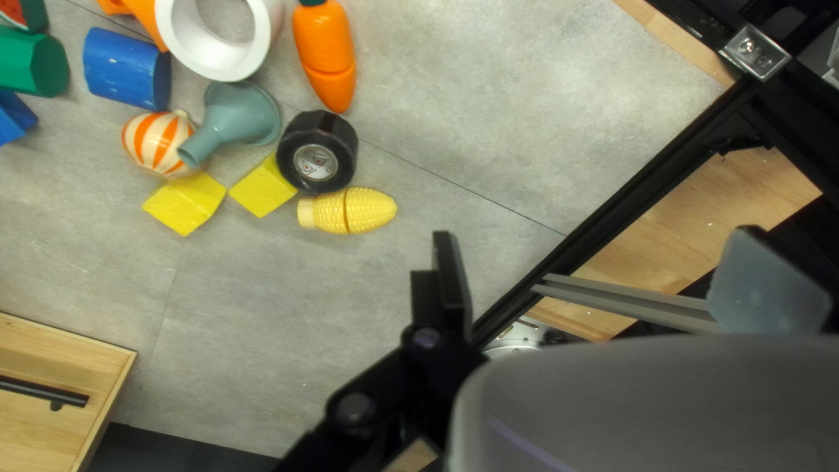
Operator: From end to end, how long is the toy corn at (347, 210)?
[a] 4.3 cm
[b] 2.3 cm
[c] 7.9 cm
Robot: c
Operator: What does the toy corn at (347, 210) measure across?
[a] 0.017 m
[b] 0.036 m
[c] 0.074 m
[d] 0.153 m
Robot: b
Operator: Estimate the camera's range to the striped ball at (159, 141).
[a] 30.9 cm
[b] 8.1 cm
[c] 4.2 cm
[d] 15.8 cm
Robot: a
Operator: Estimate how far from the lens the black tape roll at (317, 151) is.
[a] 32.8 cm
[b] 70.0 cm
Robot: a
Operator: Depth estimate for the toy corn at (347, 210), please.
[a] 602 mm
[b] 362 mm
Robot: b
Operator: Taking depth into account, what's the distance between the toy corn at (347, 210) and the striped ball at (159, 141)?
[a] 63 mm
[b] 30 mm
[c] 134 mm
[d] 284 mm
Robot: c
